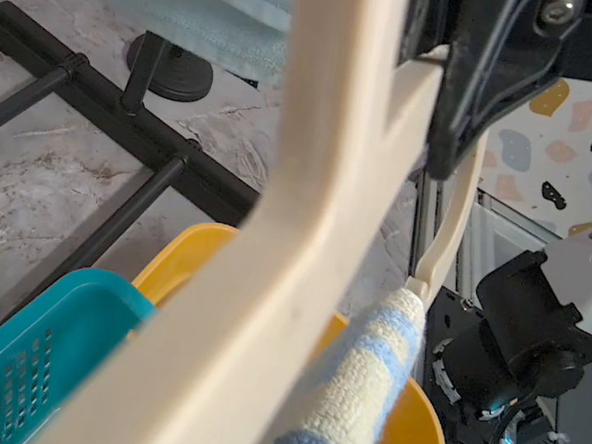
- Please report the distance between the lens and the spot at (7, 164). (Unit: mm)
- The spot at (7, 164) has a depth from the camera of 473 millimetres.
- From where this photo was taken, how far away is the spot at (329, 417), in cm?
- The camera sees the spot at (329, 417) at a depth of 15.7 centimetres.
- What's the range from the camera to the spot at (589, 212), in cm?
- The z-distance from the camera to the spot at (589, 212) is 85.5 centimetres.
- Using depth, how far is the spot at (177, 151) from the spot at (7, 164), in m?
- Between the spot at (177, 151) and the spot at (7, 164), the distance is 0.168 metres.
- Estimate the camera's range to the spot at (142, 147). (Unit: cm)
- The camera sees the spot at (142, 147) at a depth of 55.4 centimetres.
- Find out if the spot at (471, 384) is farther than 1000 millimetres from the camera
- No.
